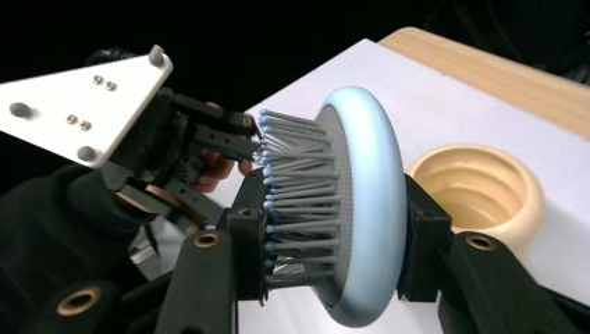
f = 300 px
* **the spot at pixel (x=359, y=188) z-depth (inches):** 3
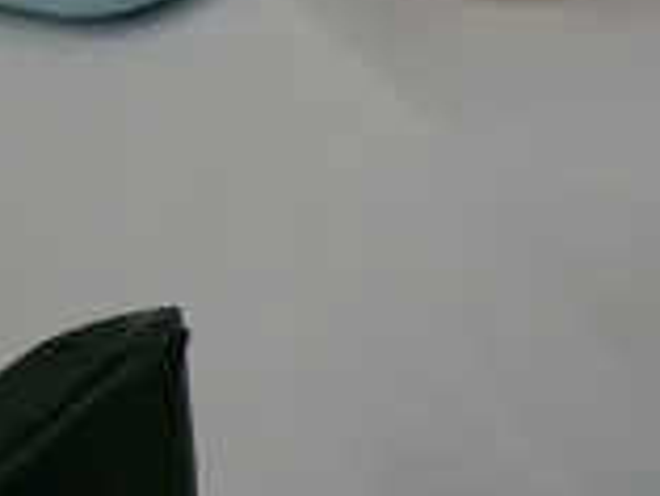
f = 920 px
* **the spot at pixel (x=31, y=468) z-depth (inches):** 3
